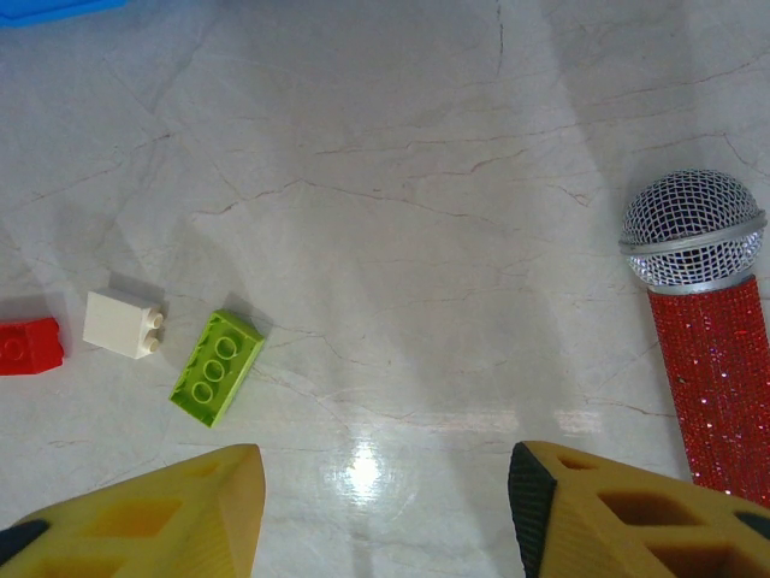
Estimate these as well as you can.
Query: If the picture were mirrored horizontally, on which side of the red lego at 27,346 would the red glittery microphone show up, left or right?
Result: left
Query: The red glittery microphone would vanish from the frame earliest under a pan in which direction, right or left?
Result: left
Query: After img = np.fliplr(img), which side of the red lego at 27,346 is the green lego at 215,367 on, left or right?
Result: left
